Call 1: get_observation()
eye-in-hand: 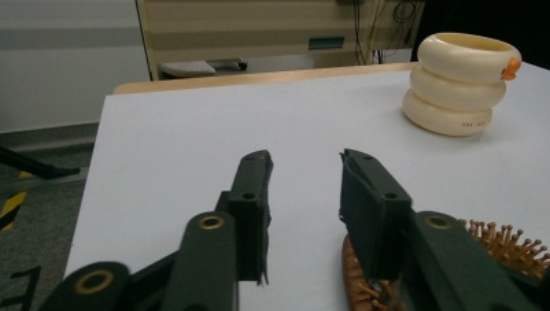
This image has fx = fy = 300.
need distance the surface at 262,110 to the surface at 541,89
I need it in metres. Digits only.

0.483

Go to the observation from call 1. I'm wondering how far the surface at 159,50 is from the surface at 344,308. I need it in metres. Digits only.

1.435

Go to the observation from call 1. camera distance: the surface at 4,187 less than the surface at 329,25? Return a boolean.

True

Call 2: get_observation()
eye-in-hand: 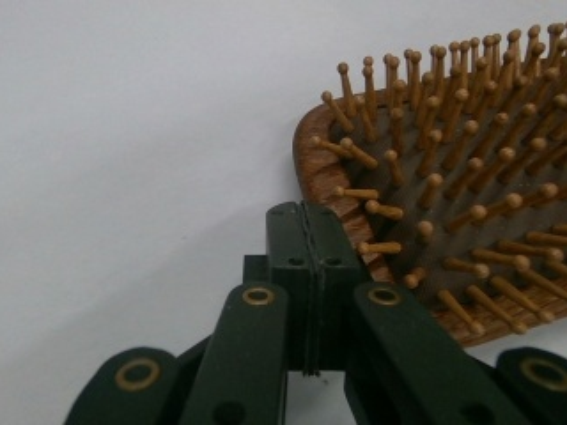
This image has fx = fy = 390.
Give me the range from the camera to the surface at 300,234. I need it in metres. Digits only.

0.083

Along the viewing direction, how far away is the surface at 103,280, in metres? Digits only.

0.107

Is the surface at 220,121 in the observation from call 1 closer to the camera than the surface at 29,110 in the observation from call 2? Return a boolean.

False

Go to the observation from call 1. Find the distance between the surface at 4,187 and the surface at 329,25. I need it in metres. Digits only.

1.596

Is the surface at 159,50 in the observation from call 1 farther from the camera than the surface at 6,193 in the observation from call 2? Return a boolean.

True

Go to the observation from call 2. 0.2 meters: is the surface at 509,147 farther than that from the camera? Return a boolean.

False

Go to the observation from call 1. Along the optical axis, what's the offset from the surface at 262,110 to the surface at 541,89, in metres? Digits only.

0.117

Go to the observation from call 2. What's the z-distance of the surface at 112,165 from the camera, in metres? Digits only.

0.127

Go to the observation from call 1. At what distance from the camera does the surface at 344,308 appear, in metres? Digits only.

0.174

